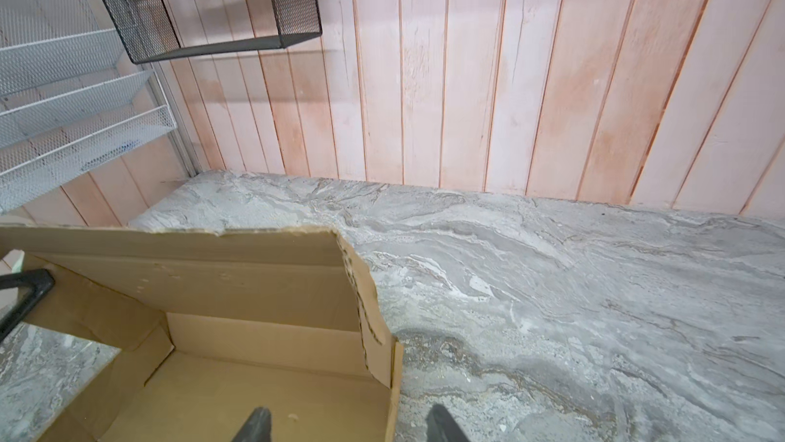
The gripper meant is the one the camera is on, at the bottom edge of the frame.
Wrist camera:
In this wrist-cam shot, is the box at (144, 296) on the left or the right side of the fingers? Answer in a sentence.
The side of the gripper that the box at (144, 296) is on is the left.
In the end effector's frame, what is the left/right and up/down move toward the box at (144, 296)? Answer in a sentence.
The gripper should go 0.190 m to the left and 0.102 m down.
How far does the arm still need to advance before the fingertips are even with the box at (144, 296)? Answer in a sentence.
The fingertips would come level with the box at (144, 296) after a forward move of 0.196 m.
